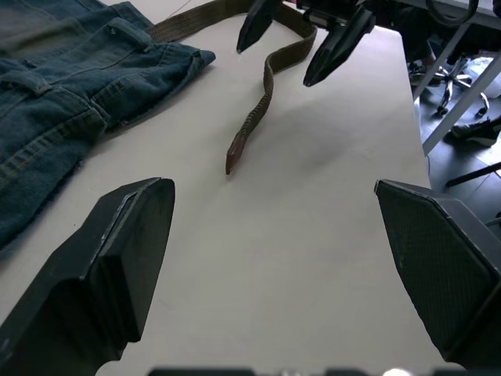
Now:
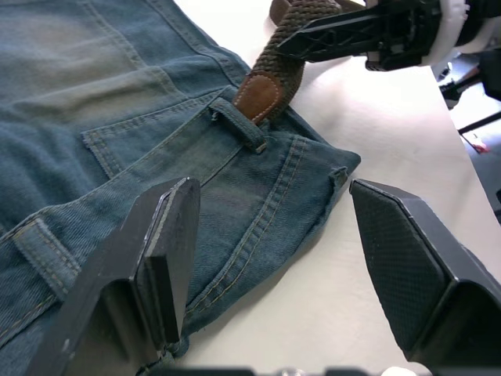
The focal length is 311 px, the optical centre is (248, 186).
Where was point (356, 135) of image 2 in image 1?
[329, 122]
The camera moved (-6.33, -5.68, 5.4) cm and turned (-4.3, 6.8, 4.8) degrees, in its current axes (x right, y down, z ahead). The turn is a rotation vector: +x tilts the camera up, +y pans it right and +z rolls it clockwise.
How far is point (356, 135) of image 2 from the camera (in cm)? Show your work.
Match in image 1: (329, 122)
Lens distortion: small
Without the rotation = (329, 122) rotated by (4.3, -6.8, -4.8) degrees = (285, 94)
Parallax in x = 285 - 356 = -71 px
Pixels from centre = 285 - 248 = 37 px
Depth = (focal length × move right - pixels from centre × move ahead) / parallax = (311 × (-6.33) - 37 × 5.4) / (-71) = (-1968.63 - 199.8) / (-71) = -2168.43 / (-71) = 30.5 cm
